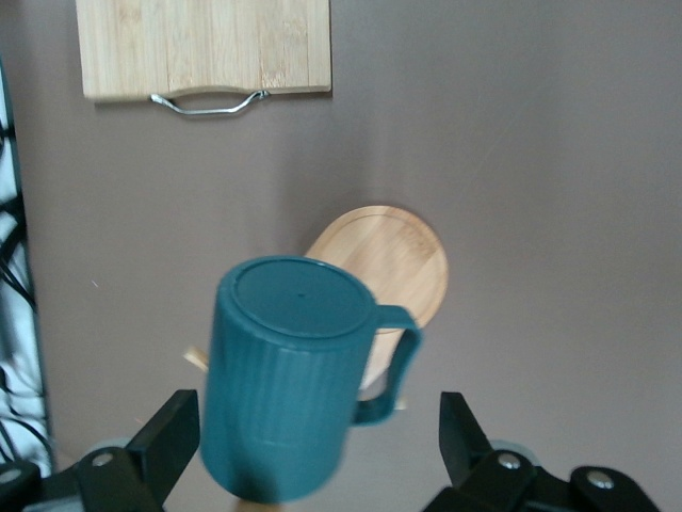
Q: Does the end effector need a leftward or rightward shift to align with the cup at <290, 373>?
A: Left
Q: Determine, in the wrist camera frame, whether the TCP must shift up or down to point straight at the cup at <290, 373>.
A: Up
